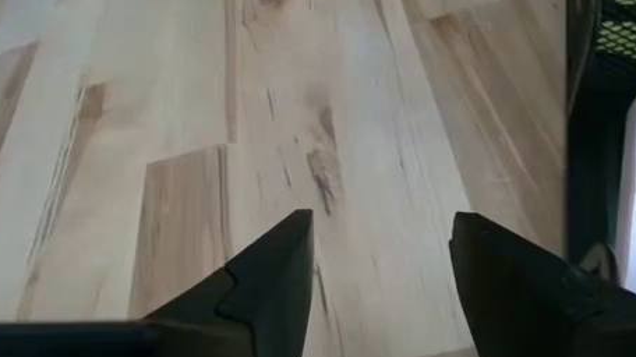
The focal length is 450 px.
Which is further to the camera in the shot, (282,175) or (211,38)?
(211,38)

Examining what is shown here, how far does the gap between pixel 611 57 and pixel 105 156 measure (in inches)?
8.44

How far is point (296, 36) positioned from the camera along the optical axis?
22.9cm

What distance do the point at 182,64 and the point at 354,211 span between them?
0.434 ft

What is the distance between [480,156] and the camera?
168 mm

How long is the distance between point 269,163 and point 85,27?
178mm

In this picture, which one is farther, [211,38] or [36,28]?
[36,28]

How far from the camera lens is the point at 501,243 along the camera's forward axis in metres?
0.084

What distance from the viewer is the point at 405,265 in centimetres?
15.6

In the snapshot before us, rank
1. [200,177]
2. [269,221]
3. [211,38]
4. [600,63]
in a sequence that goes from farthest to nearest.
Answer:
1. [211,38]
2. [200,177]
3. [269,221]
4. [600,63]

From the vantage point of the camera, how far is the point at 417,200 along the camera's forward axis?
0.166 metres

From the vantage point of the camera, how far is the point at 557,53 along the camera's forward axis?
0.595 feet

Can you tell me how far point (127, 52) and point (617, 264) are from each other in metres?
0.254

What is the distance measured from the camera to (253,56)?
23.0 cm

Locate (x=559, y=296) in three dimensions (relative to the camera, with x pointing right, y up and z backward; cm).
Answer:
(3.4, -1.7, -6.4)

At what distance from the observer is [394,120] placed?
0.187m

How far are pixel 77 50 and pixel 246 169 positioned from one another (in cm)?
15.6

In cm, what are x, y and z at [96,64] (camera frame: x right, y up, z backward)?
(-12.5, 6.5, -26.2)

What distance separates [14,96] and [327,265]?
220 mm

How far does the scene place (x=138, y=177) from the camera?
20.9 cm

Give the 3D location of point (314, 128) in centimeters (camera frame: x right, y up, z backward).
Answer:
(-0.1, 2.1, -19.6)

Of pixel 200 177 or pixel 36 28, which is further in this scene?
pixel 36 28

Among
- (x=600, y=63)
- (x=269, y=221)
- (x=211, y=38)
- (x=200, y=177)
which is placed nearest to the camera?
(x=600, y=63)
